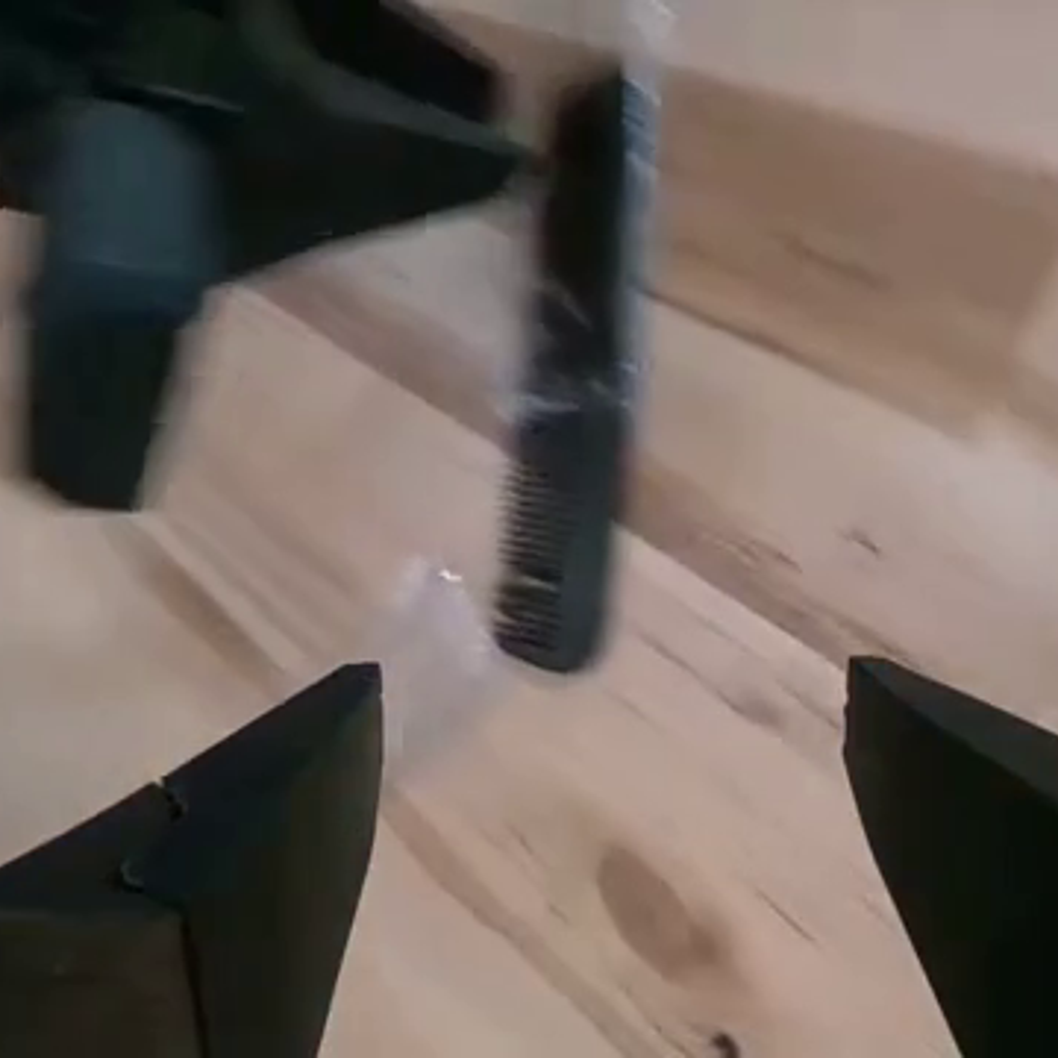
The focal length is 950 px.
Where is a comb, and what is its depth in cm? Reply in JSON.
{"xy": [556, 442], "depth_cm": 21.1}
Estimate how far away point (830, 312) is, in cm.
17.5
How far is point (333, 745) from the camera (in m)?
0.08
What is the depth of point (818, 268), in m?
0.18
